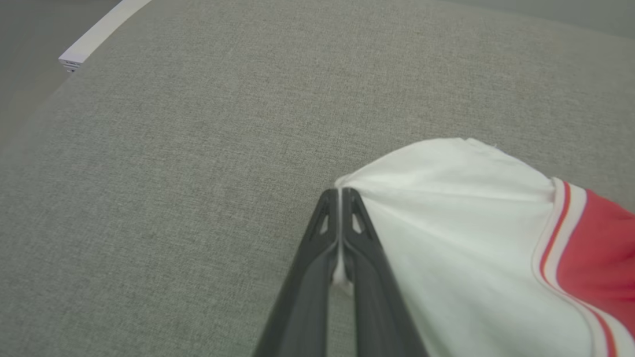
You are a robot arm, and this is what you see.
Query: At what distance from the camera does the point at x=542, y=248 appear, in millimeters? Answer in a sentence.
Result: Relative to the camera, the point at x=542, y=248 sits at a depth of 132 mm.
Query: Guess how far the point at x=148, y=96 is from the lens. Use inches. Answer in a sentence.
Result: The distance between the lens and the point at x=148, y=96 is 8.6 in.
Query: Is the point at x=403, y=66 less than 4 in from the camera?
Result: No.
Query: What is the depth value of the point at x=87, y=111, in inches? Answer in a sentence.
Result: Measured from the camera, the point at x=87, y=111 is 8.6 in away.
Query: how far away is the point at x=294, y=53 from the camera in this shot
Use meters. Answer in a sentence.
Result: The z-distance from the camera to the point at x=294, y=53 is 0.232 m.
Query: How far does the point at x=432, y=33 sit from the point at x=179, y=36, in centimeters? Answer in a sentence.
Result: The direct distance between the point at x=179, y=36 and the point at x=432, y=33 works out to 22.7 cm.
